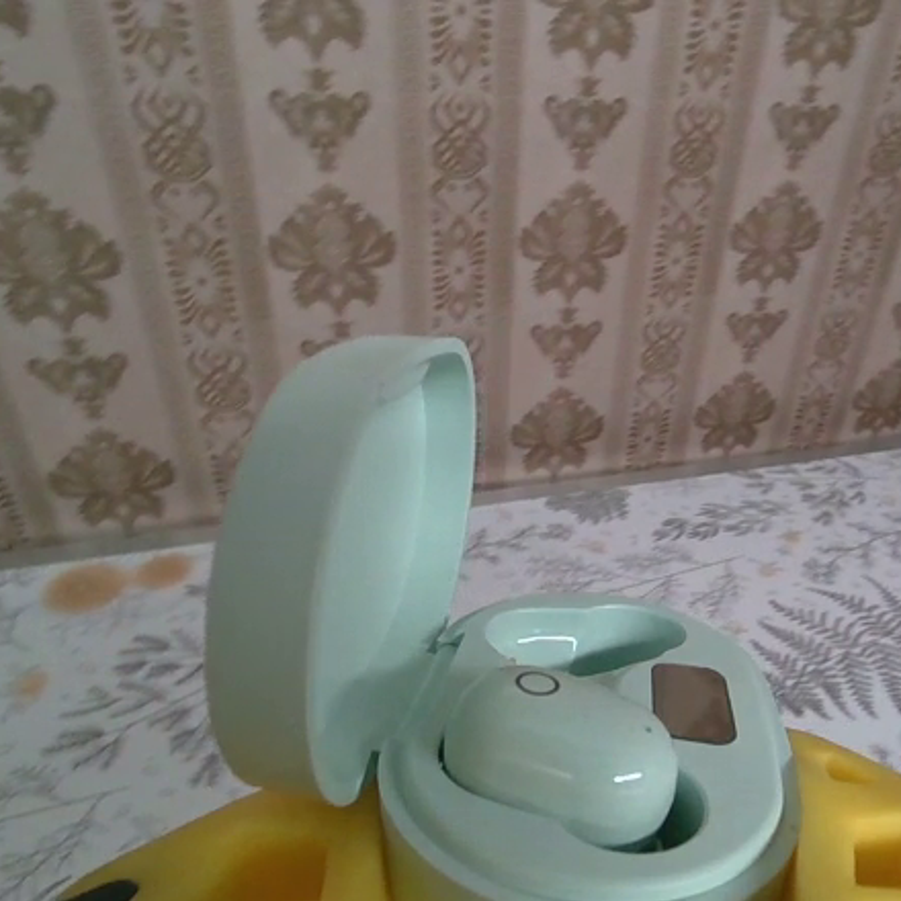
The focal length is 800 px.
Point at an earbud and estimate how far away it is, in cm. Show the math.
Pixel: (543, 742)
Opposite edges: (457, 705), (672, 795)
Size in the image = sqrt((672 - 457)^2 + (795 - 705)^2) = 233 px
Physical size ≈ 2.1 cm
Depth = focal length * physical size / size in the image = 800 * 2.1 / 233 = 7.2 cm
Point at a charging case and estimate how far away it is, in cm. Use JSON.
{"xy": [338, 664], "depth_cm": 8.0}
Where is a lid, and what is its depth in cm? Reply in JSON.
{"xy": [283, 613], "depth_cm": 5.8}
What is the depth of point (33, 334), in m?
0.421
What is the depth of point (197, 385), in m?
0.466
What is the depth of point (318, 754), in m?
0.065
